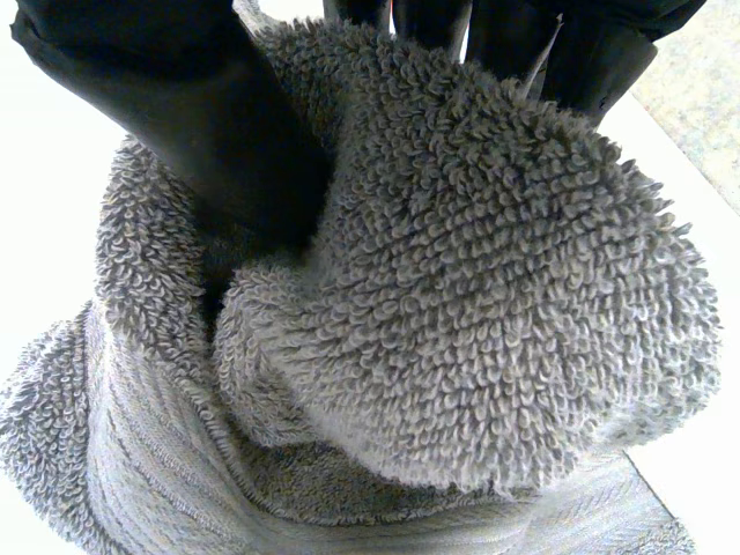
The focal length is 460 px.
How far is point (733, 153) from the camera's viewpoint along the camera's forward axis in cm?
61.1

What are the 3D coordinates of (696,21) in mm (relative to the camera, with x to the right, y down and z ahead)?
(493, -377, 674)

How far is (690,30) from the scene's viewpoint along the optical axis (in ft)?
2.226

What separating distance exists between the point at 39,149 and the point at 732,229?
76.9 centimetres

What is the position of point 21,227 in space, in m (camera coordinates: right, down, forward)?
(-0.279, -0.038, 0.365)

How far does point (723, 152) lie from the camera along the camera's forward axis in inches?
24.52

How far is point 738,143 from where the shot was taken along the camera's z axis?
0.606 metres

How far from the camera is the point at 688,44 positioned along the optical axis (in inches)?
26.81

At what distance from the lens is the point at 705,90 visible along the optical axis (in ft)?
2.137

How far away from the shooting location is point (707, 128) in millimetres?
644

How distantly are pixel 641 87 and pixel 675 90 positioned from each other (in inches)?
2.41

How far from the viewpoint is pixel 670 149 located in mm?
660

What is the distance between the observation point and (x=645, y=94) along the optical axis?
0.734m

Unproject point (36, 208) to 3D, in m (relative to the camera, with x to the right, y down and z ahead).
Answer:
(-0.275, -0.054, 0.376)
